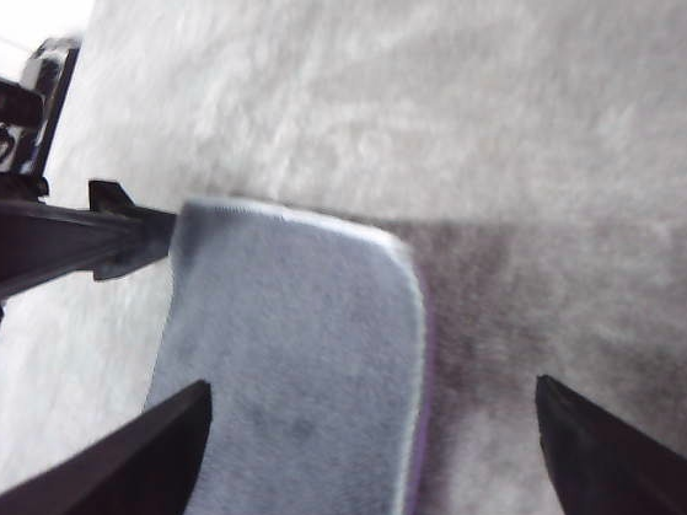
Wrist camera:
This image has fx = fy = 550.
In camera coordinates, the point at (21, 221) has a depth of 25.8 cm.
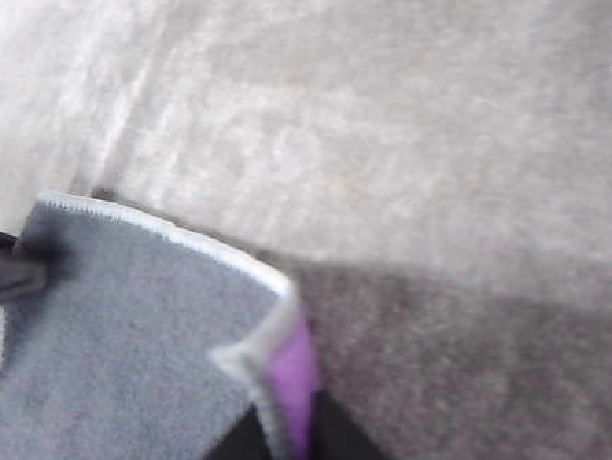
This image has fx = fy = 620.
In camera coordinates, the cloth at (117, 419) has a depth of 20.4 cm.
